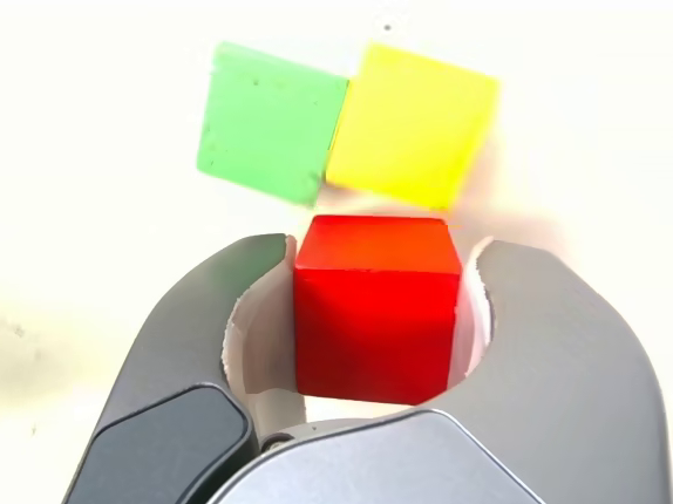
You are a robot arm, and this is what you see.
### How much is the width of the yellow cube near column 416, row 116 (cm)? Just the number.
4

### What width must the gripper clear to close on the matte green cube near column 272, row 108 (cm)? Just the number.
4

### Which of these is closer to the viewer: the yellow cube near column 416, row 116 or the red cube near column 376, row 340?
red cube

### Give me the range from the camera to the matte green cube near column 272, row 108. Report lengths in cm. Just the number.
14

